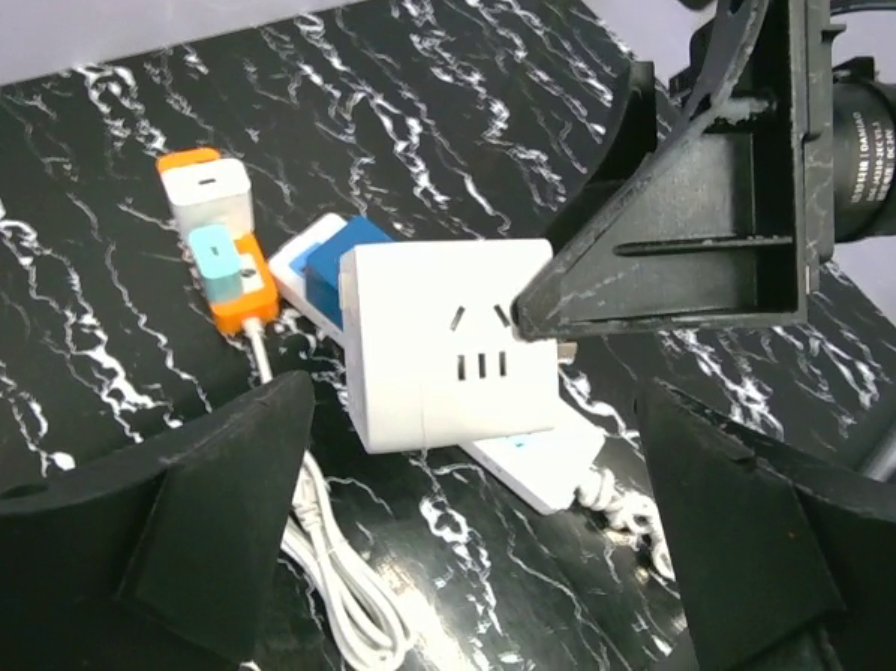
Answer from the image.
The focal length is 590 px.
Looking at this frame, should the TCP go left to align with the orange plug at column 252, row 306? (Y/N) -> Y
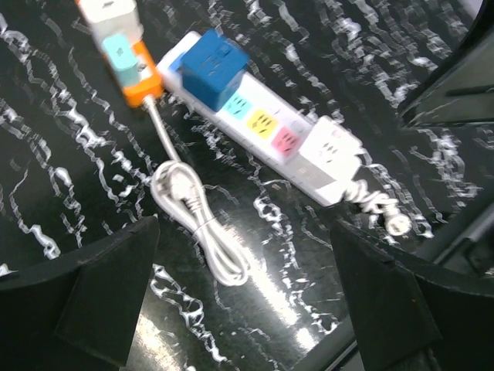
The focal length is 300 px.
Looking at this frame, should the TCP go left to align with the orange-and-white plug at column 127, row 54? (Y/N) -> Y
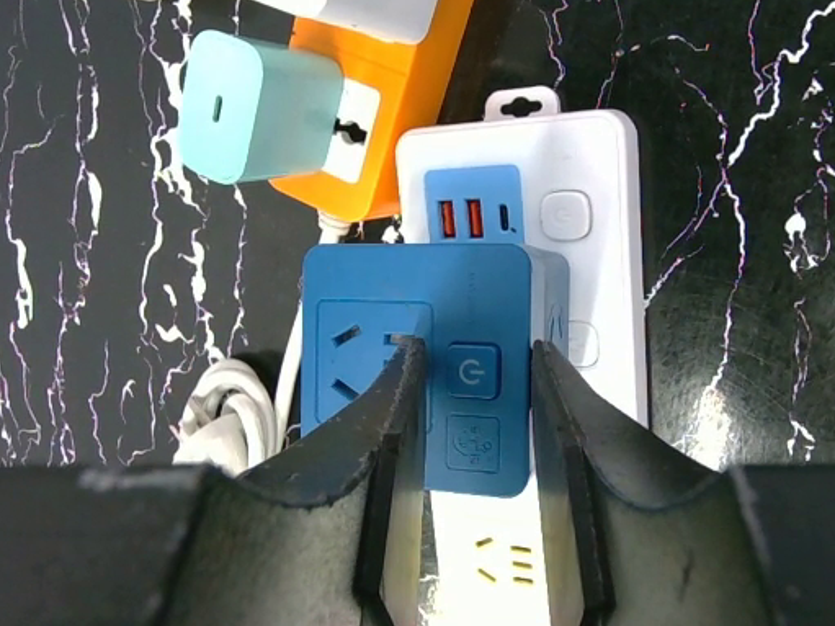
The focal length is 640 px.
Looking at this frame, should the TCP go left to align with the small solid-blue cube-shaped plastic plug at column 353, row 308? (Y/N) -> Y
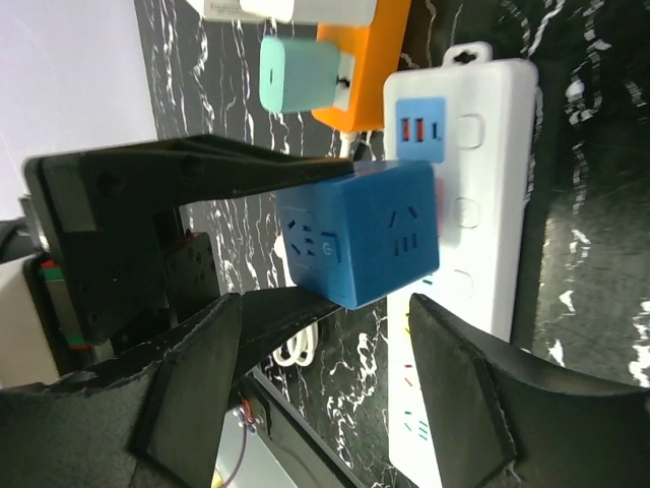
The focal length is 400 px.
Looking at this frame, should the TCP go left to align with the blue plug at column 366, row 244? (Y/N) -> N
